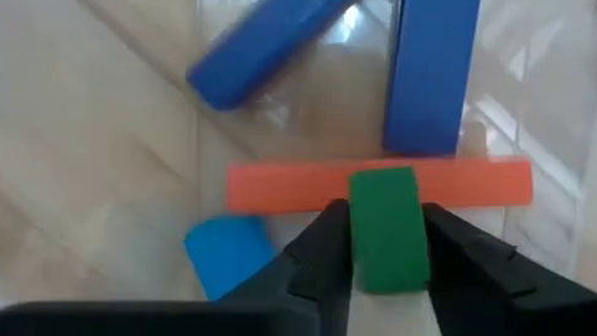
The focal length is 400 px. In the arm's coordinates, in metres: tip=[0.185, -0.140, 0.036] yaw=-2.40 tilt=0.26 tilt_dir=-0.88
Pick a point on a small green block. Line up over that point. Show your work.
Small green block: at (388, 227)
Going straight down, the gripper lands at: (389, 217)
Gap right in the picture ≈ -0.003 m
Gap up in the picture ≈ 0.006 m, after correcting for the viewing angle (in raw pixels, the point is below the landing spot)
Picture right, in the arm's axes = (cos(yaw), sin(yaw)) = (cos(-2.40), sin(-2.40)) = (-0.737, -0.675)
Picture up, in the arm's axes = (-sin(yaw), cos(yaw)) = (0.675, -0.737)
Move = gap right × picture right + gap up × picture up = -0.003 × (-0.737, -0.675) + 0.006 × (0.675, -0.737) = (0.006, -0.002) m
New position = tip + move = (0.185, -0.140) + (0.006, -0.002) = (0.191, -0.142) m
Length of the move = √(0.006² + (-0.002)²) = 0.006 m
Already lined up (within 0.02 m)? 0.006 < 0.02, so yes
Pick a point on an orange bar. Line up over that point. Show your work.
Orange bar: at (474, 184)
Going straight down, the gripper lands at: (389, 217)
Gap right in the picture ≈ 0.027 m
Gap up in the picture ≈ 0.008 m
Picture right, in the arm's axes = (cos(yaw), sin(yaw)) = (cos(-2.40), sin(-2.40)) = (-0.737, -0.675)
Picture up, in the arm's axes = (-sin(yaw), cos(yaw)) = (0.675, -0.737)
Move = gap right × picture right + gap up × picture up = 0.027 × (-0.737, -0.675) + 0.008 × (0.675, -0.737) = (-0.014, -0.024) m
New position = tip + move = (0.185, -0.140) + (-0.014, -0.024) = (0.171, -0.164) m
Length of the move = √((-0.014)² + (-0.024)²) = 0.028 m
Already lined up (within 0.02 m)? 0.028 ≥ 0.02, so no
